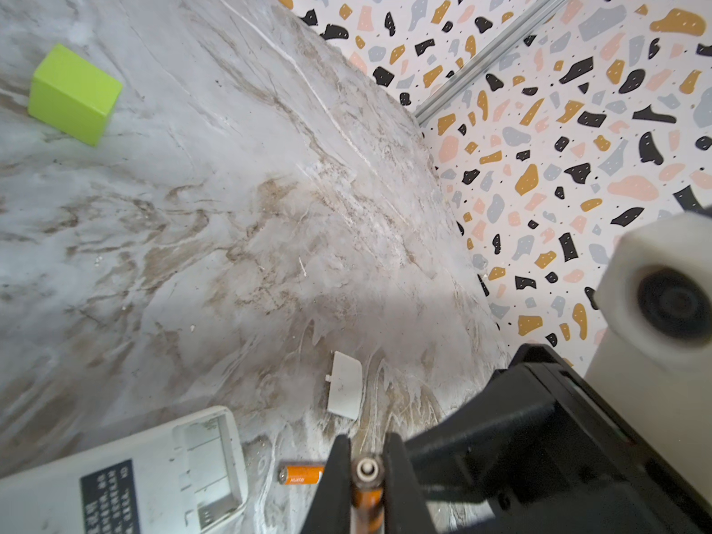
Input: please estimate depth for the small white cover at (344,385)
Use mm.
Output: 255 millimetres
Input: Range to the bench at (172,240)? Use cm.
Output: 20.6 centimetres
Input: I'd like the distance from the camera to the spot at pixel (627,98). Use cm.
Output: 56.9 centimetres
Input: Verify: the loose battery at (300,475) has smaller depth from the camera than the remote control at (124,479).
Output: no
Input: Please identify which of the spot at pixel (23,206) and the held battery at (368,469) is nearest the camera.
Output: the held battery at (368,469)
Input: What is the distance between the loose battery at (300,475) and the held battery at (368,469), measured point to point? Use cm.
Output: 14.5 centimetres
